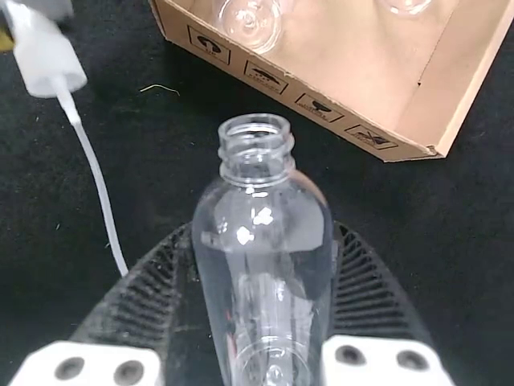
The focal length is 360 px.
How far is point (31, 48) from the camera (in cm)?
13.7
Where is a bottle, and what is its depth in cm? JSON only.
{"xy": [263, 221], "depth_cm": 10.9}
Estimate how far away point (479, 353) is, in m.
0.229
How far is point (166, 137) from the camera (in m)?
0.213
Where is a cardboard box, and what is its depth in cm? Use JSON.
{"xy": [391, 82], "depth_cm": 22.5}
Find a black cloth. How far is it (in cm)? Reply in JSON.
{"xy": [436, 219], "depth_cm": 22.8}
